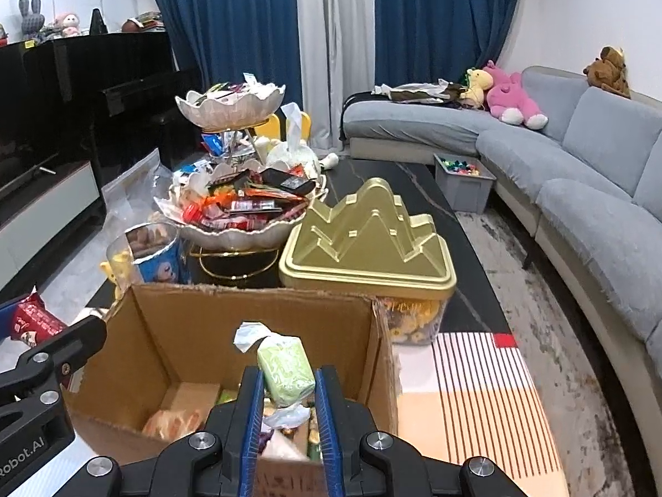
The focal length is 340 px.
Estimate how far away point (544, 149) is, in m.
1.174
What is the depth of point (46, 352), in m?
0.111
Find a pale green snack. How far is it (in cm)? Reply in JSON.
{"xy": [282, 358], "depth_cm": 12.1}
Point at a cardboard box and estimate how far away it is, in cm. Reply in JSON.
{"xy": [168, 351], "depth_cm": 34.3}
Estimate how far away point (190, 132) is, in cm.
220.4
